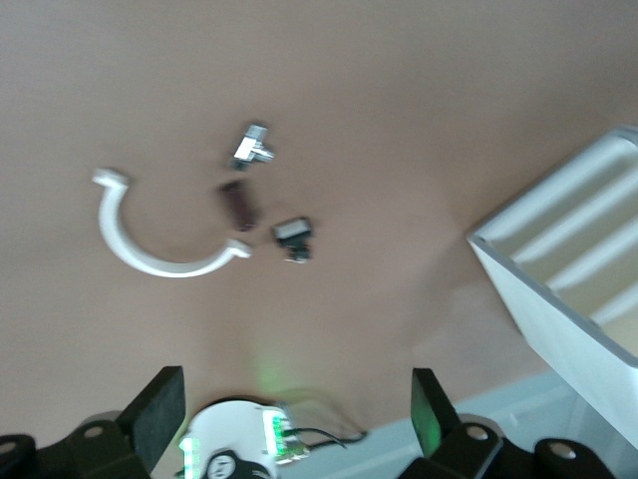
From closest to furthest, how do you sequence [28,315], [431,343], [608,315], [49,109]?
[49,109]
[608,315]
[28,315]
[431,343]

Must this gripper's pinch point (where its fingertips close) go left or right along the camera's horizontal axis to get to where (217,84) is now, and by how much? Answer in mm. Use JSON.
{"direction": "left", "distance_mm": 106}

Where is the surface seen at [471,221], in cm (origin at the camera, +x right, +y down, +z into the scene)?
(23.6, -3.6, 61.2)

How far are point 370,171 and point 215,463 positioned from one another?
51.3 centimetres

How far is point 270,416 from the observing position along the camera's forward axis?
0.701m

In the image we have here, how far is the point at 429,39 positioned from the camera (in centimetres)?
45.7

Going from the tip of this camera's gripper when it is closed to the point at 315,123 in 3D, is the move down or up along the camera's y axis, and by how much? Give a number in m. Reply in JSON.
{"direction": "up", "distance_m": 0.210}

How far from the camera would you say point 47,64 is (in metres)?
0.382

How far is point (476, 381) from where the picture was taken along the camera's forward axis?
841mm

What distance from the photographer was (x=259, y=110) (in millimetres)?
452

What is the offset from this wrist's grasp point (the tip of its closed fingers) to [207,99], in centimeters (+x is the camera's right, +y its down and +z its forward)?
(-11.8, -22.5, 26.8)

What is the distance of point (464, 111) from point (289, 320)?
1.321 ft

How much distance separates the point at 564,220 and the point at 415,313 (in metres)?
0.279

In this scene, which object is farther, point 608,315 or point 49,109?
point 608,315

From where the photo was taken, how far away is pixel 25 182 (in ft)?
1.413

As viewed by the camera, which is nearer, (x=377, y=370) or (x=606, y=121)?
(x=606, y=121)

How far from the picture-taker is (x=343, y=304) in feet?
2.087

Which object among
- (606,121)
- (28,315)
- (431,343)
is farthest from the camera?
(431,343)

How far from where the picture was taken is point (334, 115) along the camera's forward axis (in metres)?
0.476

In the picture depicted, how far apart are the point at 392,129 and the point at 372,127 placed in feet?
0.093

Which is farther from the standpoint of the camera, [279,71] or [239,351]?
[239,351]

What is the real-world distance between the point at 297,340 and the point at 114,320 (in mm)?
281

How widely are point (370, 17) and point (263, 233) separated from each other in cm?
29.3

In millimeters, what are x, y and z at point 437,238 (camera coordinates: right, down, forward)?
(182, -9, 612)

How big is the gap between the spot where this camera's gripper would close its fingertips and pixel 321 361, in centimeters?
54.8

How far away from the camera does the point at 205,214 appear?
1.643ft

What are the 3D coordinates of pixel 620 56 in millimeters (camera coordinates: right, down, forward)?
(411, -258, 529)
